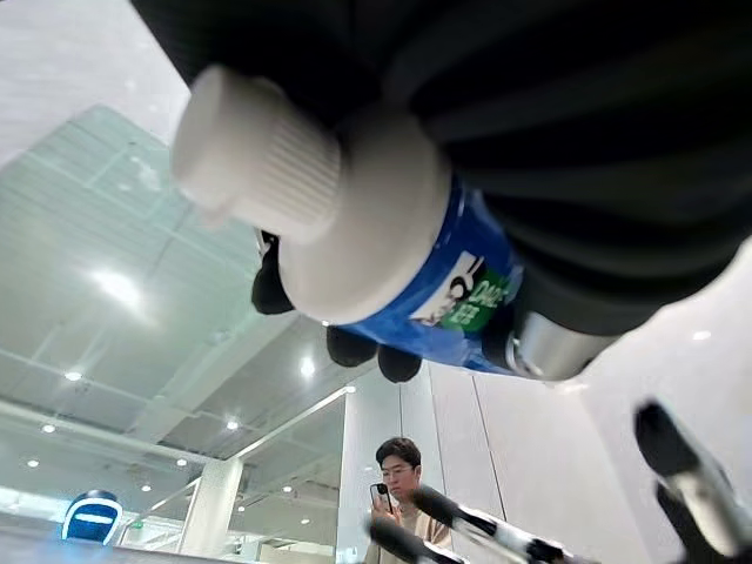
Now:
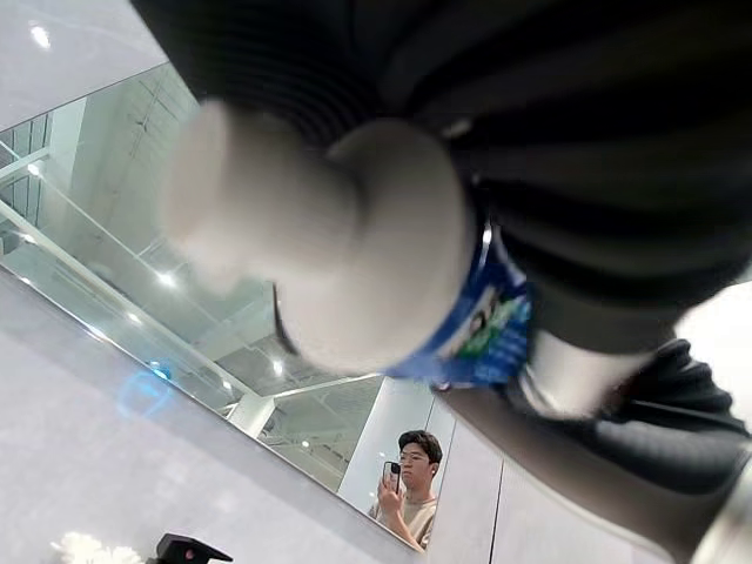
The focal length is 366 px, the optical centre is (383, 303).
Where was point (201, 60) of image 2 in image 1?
on the gripper
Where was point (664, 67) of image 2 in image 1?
on the gripper
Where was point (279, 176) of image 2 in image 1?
moved
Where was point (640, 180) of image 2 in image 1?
on the gripper
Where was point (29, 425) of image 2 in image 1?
out of view
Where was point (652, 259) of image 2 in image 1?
on the gripper
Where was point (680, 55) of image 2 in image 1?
on the gripper
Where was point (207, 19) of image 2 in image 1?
on the gripper
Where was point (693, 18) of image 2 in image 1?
on the gripper
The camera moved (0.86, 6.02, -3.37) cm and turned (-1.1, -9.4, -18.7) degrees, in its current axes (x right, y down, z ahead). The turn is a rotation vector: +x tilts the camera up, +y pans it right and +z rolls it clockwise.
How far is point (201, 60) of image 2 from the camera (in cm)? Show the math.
In image 1: it moves with the camera, so can't triangulate
Depth by eye ≈ 5.8 cm
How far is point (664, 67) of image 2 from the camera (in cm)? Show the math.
In image 1: it moves with the camera, so can't triangulate
Depth by eye ≈ 3.7 cm
